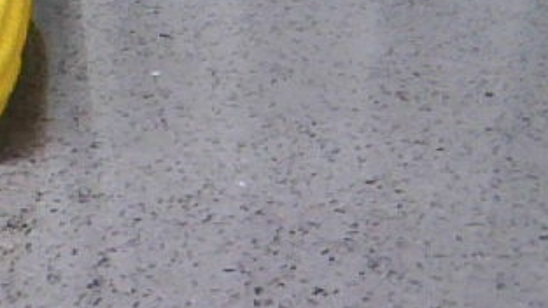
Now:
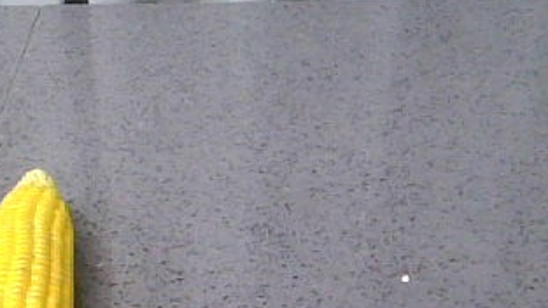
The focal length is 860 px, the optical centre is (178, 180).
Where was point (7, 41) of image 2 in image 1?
out of view
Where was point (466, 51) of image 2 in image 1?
out of view
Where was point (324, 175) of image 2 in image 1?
out of view
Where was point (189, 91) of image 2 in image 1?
out of view
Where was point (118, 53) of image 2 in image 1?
out of view
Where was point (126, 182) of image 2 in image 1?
out of view
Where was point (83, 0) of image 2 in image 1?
out of view
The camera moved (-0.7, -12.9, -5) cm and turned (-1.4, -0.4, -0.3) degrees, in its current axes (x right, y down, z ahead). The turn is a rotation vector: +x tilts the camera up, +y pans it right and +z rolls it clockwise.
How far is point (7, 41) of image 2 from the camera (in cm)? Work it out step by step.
Same point in image 1: out of view, so can't triangulate
Estimated depth ~ 63.9 cm
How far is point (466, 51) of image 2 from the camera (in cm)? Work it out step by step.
Same point in image 1: out of view, so can't triangulate
Estimated depth ~ 60.8 cm
